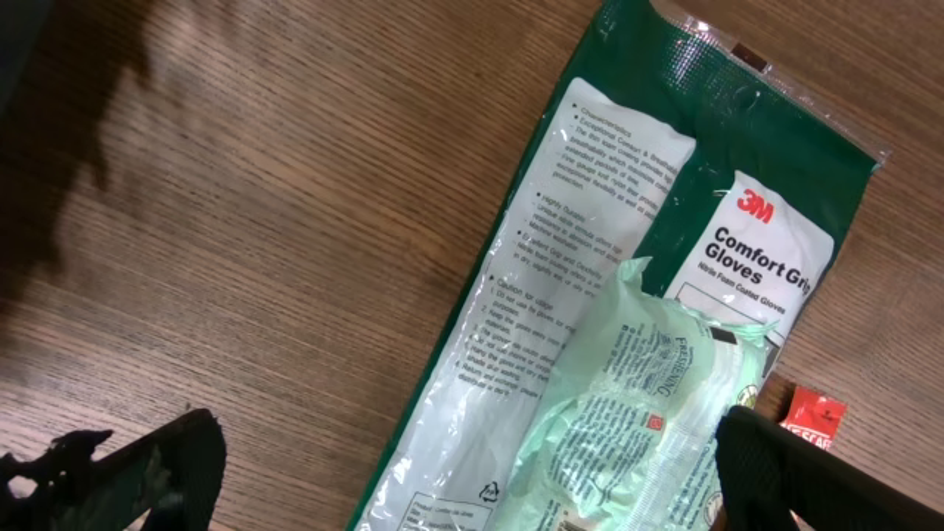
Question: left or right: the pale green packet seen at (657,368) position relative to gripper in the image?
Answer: right

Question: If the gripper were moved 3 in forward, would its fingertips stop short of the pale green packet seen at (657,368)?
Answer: No.

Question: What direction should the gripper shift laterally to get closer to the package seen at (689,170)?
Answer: right

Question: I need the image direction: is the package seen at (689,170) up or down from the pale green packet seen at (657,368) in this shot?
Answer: up

